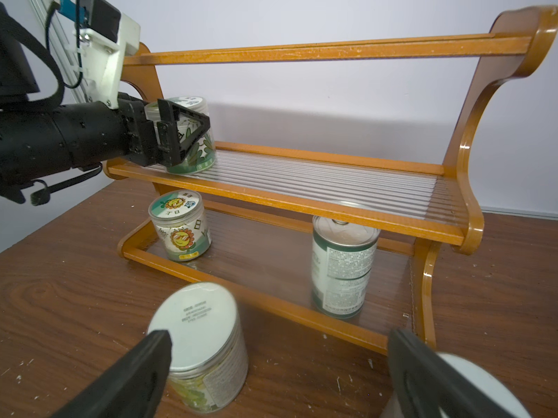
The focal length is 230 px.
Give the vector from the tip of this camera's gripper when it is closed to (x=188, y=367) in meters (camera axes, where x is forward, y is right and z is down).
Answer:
(0.104, -0.075, 0.077)

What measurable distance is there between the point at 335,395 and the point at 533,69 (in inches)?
12.76

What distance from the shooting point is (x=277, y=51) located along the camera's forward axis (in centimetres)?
22.5

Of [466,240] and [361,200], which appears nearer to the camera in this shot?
[466,240]

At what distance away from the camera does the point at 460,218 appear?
0.23 meters

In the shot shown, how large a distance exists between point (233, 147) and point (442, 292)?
39.4 cm

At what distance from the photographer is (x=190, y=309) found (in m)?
0.24

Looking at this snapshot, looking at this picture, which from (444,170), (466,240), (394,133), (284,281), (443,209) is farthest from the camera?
(394,133)

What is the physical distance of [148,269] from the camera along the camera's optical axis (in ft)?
1.33

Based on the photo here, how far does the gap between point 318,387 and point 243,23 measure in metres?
0.57

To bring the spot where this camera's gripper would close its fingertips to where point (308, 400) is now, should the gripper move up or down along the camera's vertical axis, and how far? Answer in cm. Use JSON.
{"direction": "down", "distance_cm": 14.6}

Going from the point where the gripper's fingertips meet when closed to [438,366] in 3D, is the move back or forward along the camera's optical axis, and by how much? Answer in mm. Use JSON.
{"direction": "back", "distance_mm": 23}

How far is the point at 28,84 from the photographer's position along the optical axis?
187 millimetres

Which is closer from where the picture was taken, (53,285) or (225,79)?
(53,285)

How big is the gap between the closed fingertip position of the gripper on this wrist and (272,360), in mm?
233

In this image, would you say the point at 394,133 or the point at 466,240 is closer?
the point at 466,240

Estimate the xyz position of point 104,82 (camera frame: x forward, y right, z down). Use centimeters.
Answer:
(24.2, -18.7, -12.6)

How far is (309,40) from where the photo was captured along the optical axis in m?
0.45

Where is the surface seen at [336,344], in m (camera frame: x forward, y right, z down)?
(0.304, 0.073, 0.163)

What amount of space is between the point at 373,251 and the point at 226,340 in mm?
176

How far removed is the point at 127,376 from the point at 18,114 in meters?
0.25

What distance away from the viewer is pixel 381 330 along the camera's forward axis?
30.9 cm

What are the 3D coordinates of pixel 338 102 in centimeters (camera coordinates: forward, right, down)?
(48.7, 12.2, -20.4)

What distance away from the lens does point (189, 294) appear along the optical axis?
0.840ft

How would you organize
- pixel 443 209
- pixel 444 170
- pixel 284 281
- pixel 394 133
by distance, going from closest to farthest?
pixel 443 209 → pixel 444 170 → pixel 284 281 → pixel 394 133

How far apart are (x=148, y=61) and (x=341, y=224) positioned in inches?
11.90

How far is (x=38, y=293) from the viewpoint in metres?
0.37
